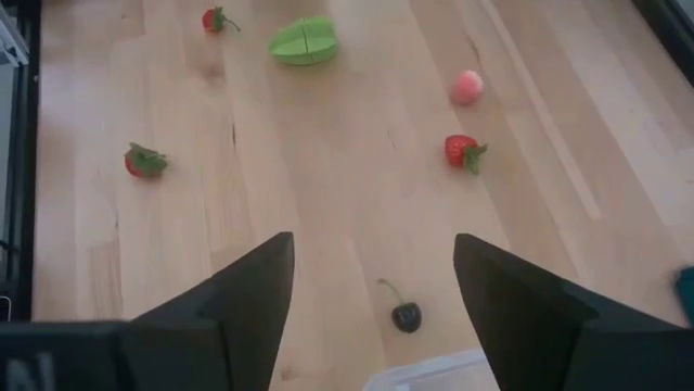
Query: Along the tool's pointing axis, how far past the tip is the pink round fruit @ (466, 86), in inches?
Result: 11.2 in along the approach axis.
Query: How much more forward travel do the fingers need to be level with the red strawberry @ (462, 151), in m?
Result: Around 0.236 m to go.
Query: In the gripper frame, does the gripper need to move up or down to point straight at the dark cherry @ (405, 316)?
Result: In the gripper's own frame, pointing straight at the dark cherry @ (405, 316) requires the gripper to move down.
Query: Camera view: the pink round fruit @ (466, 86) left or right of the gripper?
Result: For the pink round fruit @ (466, 86), it's right.
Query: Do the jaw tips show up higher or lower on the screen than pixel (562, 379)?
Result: The jaw tips are higher in the camera image.
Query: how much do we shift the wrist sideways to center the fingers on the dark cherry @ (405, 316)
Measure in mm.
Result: Best guess: 40 mm to the right.
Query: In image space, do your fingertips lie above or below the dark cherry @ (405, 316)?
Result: In the image, the fingertips are above the dark cherry @ (405, 316).
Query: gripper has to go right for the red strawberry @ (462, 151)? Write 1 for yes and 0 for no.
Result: 1
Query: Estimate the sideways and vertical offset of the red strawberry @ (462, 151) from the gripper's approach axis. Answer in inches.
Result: The gripper should go 4.0 in to the right and 1.0 in down.
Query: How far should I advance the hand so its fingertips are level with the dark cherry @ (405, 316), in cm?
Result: The dark cherry @ (405, 316) is 15.3 cm ahead.
